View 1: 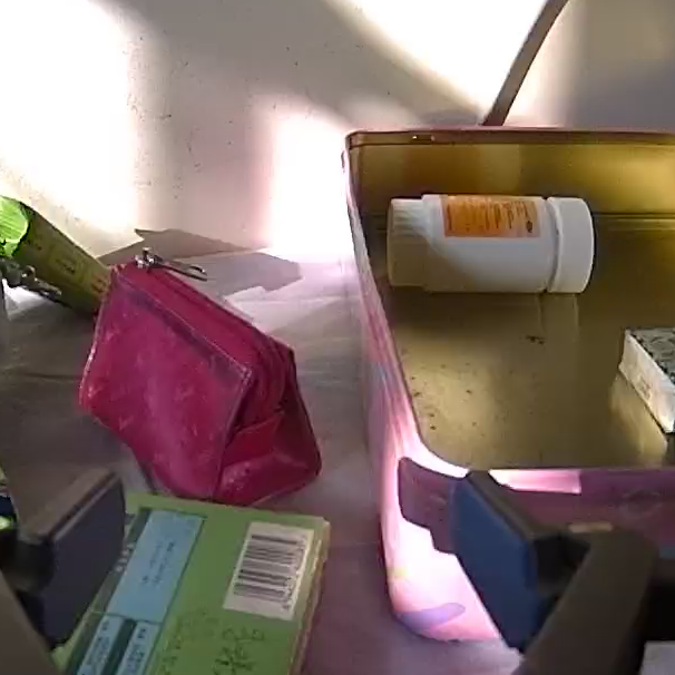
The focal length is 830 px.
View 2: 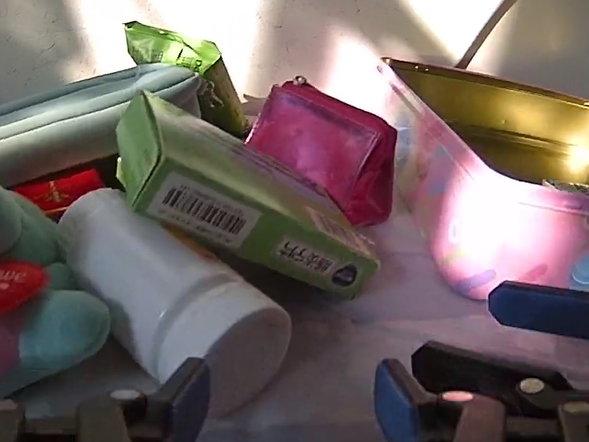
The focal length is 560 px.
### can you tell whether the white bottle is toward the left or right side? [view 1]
right

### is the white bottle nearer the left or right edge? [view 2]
left

